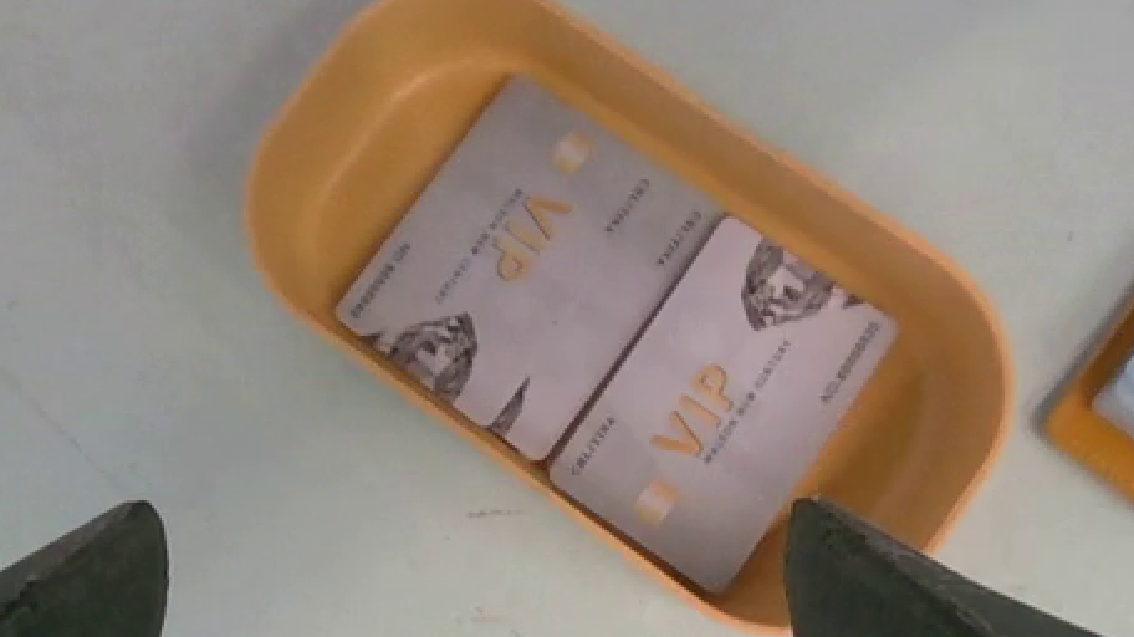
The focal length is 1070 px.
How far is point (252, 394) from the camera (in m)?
0.30
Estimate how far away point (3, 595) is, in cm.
10.4
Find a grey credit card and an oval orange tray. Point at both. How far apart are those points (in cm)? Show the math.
Grey credit card: pixel (702, 434), depth ≈ 27.8 cm
Oval orange tray: pixel (461, 31), depth ≈ 29.0 cm
Offset in the image plane ≈ 12.6 cm
Depth offset = 29.0 - 27.8 = 1.2 cm
Straight-line distance = √(offset in the image plane² + depth offset²) = √(12.6² + 1.2²) = 12.7 cm
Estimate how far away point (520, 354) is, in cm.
28.8
